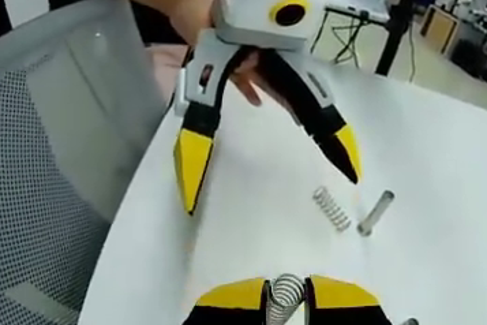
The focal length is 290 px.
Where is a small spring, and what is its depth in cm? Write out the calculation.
Pixel: (337, 216)
Endpoints: (316, 190), (347, 229)
Size in the image = sqrt((347 - 316)^2 + (229 - 190)^2) = 50 px
Real size ≈ 5.3 cm
Depth = focal length * real size / size in the image = 290 * 5.3 / 50 = 30.7 cm
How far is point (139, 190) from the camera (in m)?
0.261
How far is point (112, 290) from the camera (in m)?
0.181
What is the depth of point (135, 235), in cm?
22.4
